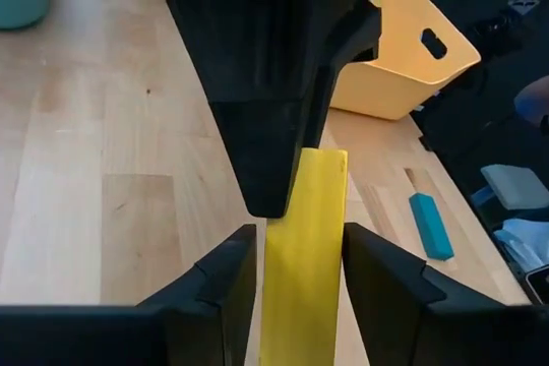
Q: Setting something down next to the yellow block at pixel x=303, y=234 but not between the yellow block at pixel x=303, y=234 and the blue block at pixel x=430, y=225, which side of the yellow block at pixel x=303, y=234 should it go, right or left?
A: left
Q: A rope from the camera is just long enough to reach the yellow block at pixel x=303, y=234. Would it reach the blue block at pixel x=430, y=225 too?
A: no
Q: Once the photo is flipped top to bottom, which side of the frame holds the blue block at pixel x=430, y=225, left or right?
A: right
Q: Would the blue block at pixel x=430, y=225 take up less of the picture if it were relocated to the yellow block at pixel x=303, y=234's position?
A: no
